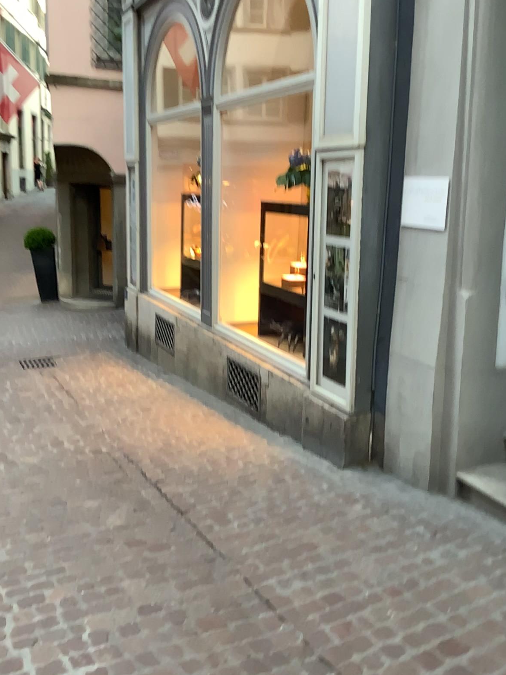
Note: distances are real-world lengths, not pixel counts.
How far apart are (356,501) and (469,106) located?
83.3 inches

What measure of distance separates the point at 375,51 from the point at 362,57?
0.10 metres

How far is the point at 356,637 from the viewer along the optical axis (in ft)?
8.34

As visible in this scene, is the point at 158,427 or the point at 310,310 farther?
the point at 158,427

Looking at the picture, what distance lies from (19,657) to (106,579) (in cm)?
59

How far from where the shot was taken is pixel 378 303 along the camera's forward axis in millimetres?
4142

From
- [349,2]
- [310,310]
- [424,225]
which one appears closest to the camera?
[424,225]

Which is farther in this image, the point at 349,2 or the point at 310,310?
the point at 310,310

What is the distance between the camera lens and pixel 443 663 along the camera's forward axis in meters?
2.35

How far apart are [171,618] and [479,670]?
114cm

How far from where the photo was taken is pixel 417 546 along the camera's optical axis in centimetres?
317

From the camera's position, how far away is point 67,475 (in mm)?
4283

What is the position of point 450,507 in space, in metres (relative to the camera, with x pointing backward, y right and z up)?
(-3.54, 1.01, -0.87)

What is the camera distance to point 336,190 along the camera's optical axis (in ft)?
13.8

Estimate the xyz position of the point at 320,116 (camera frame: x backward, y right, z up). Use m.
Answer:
(-4.17, 0.42, 1.37)

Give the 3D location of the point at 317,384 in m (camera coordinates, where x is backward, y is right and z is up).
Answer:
(-4.55, 0.43, -0.31)

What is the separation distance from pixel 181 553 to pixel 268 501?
71 cm

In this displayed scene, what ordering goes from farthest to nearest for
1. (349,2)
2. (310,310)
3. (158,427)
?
1. (158,427)
2. (310,310)
3. (349,2)

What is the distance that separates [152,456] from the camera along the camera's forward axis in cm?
453

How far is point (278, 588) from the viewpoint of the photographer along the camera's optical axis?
2926 mm

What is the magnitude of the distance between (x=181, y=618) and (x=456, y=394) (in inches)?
71.2

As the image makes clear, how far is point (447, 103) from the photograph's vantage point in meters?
3.40
